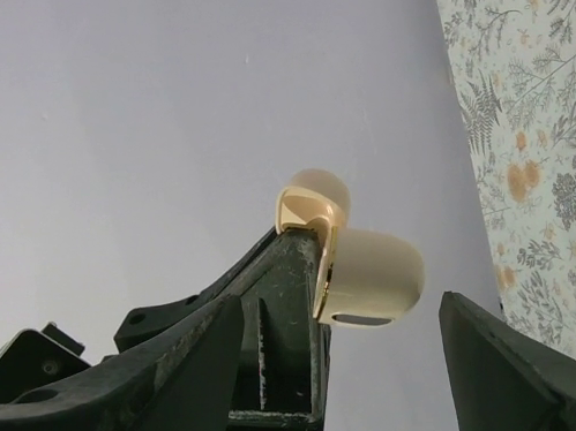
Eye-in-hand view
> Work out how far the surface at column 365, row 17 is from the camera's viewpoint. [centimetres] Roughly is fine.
About 78 cm.
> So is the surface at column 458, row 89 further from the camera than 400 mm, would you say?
Yes
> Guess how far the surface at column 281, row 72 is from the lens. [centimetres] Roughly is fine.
Estimated at 78 cm.
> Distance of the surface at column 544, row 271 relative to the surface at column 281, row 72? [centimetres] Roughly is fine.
About 48 cm.
